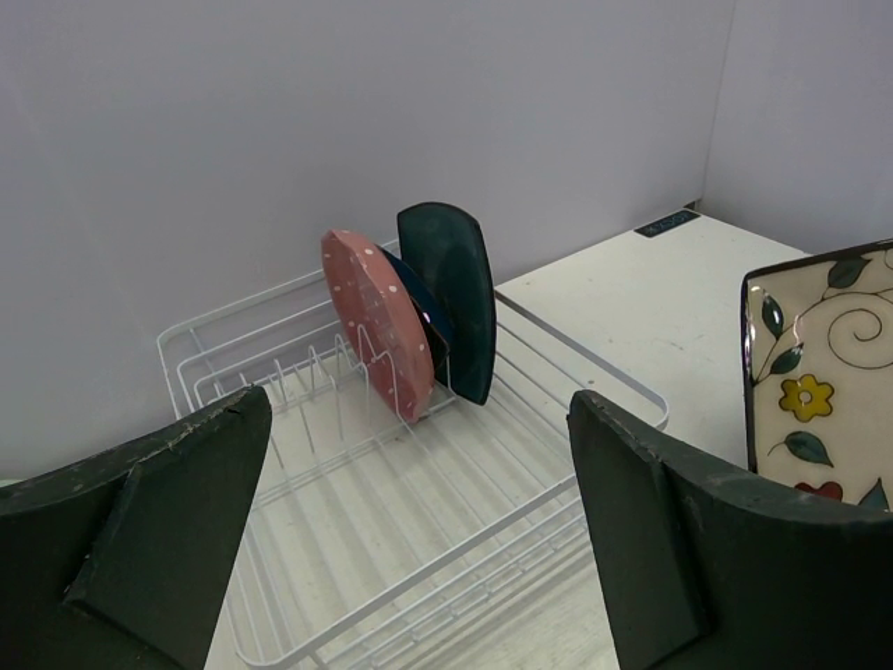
- How much do the fingers need to go left or right to get in line with the dish rack @ (x=392, y=529)?
- Left by 1.2 inches
- Moving forward 10 inches along where it's aimed, does the hand stay short of the patterned square plate @ (x=816, y=314)? Write 1 for yes and 0 for no.
- 0
- gripper to the round pink plate @ (x=373, y=306): go left or go right?
- Left
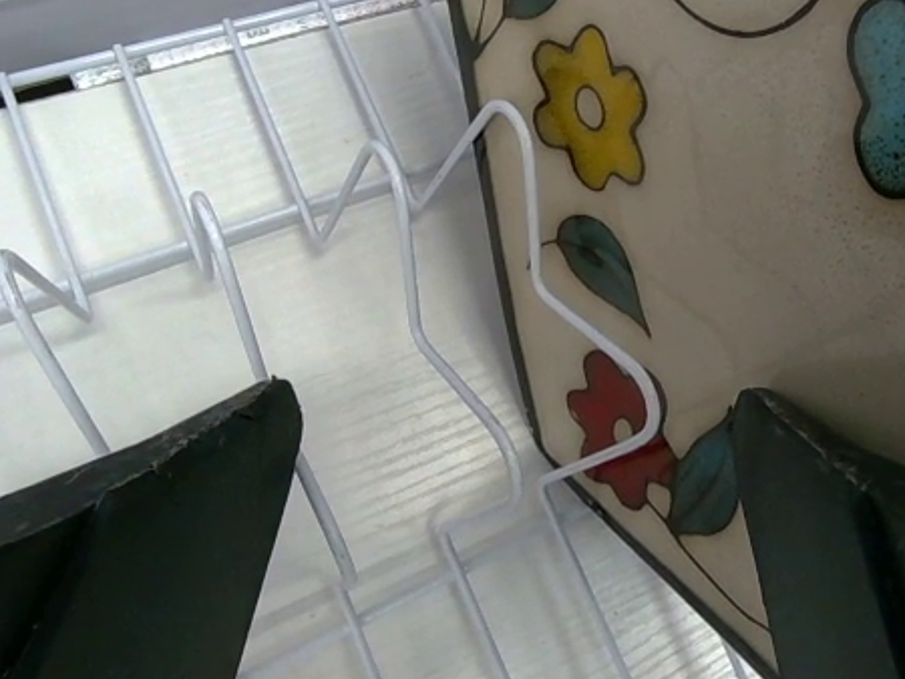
- How much do the fingers need to go left or right to get in line with the dish rack @ (x=457, y=635)?
- Left by 0.7 inches
